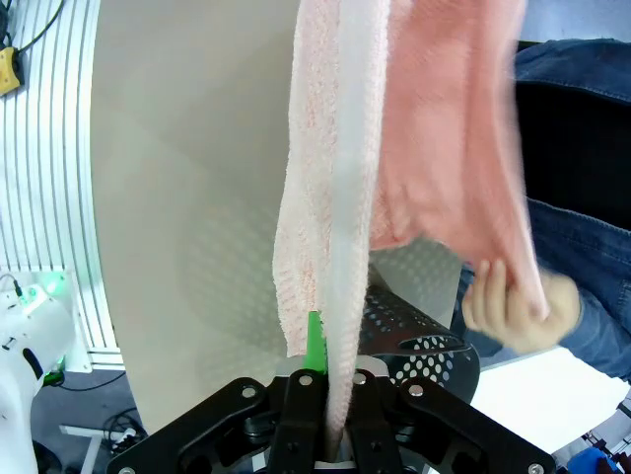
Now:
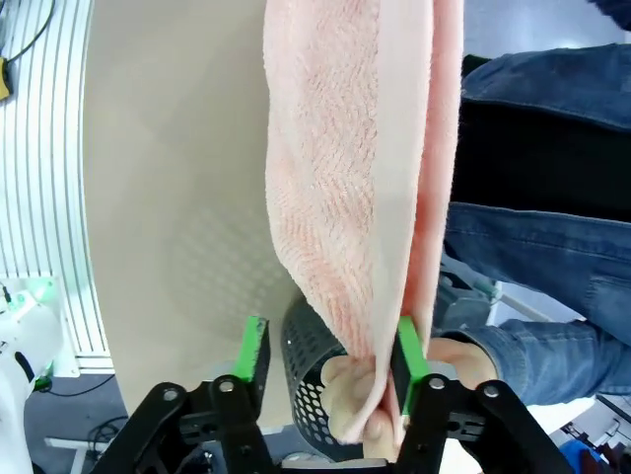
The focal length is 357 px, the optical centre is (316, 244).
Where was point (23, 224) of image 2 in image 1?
[35, 217]
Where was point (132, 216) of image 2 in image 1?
[144, 212]
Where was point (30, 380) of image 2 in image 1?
[38, 377]
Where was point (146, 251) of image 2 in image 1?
[159, 248]
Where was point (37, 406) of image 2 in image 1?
[52, 396]
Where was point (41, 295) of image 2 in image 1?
[53, 290]
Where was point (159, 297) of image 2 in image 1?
[172, 297]
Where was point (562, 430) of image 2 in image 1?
[582, 437]
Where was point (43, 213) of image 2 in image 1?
[56, 206]
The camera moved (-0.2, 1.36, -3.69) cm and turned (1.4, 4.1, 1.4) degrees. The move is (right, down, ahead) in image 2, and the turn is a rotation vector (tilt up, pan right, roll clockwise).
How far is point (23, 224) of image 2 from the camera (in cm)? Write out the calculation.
Match in image 1: (35, 217)
Lens distortion: too large to triangulate
Estimated depth ≈ 54.0 cm
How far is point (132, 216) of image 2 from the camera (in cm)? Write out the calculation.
Match in image 1: (144, 212)
Lens distortion: too large to triangulate
Estimated depth ≈ 48.4 cm
